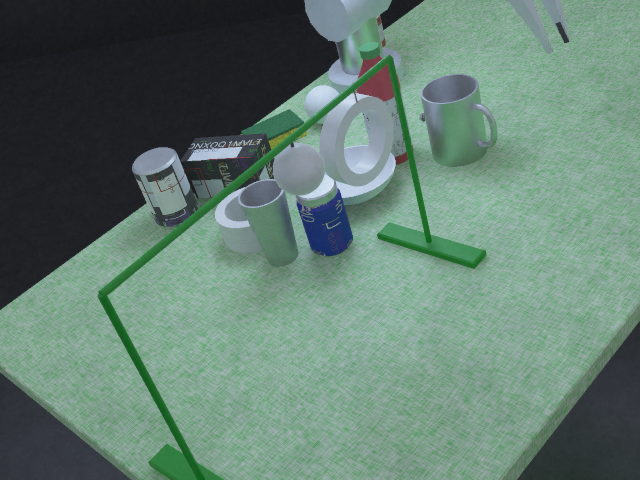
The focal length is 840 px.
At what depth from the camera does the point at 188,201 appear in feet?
4.41

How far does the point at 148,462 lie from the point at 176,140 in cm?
250.1

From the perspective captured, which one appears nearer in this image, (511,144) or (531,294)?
(531,294)

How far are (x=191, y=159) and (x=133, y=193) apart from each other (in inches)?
71.42

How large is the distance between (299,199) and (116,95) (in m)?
2.90

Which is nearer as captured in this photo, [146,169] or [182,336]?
[182,336]

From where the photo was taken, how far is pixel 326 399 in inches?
38.87

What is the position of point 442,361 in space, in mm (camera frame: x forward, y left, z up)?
(989, -144, -142)

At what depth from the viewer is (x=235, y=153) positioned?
133.9 cm

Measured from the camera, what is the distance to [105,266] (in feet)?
4.32

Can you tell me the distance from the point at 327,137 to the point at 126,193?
7.484ft

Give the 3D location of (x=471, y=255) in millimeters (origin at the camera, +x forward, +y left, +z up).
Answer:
(1105, -198, -20)

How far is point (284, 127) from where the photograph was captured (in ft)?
4.80

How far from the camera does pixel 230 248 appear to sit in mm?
1267

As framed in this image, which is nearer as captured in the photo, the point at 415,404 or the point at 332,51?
the point at 415,404

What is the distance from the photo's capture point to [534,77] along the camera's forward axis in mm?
1444

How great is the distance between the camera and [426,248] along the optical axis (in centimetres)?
114.0
